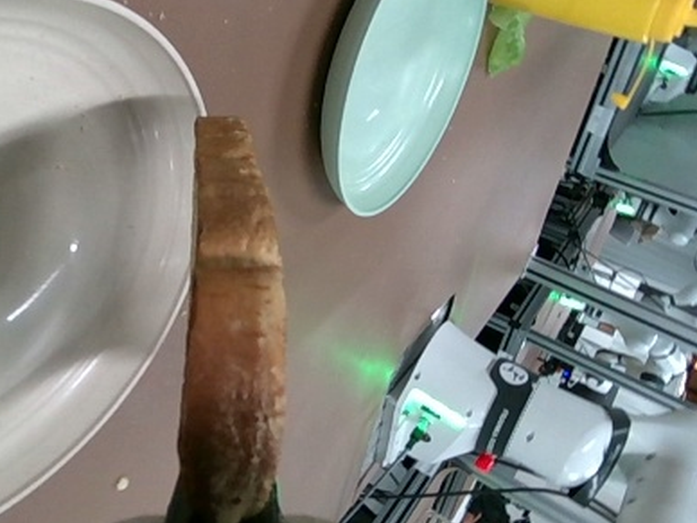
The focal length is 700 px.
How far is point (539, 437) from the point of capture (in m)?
0.90

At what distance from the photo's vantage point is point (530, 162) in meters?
1.12

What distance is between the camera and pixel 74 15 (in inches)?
8.39

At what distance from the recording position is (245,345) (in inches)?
4.82

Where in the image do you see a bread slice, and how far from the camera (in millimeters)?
(234, 342), 122 millimeters

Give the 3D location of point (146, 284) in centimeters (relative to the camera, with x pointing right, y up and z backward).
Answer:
(-9.1, -1.0, -30.8)

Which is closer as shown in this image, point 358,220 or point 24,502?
point 24,502

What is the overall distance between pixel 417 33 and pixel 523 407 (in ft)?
1.86

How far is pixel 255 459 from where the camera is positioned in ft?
0.40

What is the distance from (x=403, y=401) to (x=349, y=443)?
0.11 metres

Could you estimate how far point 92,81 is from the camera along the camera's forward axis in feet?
0.79

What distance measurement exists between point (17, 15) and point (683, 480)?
870 mm

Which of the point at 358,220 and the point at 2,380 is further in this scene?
the point at 358,220

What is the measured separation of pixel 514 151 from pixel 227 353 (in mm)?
906

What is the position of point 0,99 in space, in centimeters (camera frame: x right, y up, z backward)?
(-11.2, 5.2, -21.0)

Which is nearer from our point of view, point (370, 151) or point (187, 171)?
point (187, 171)

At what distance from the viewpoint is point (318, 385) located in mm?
646

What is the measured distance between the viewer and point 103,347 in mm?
303
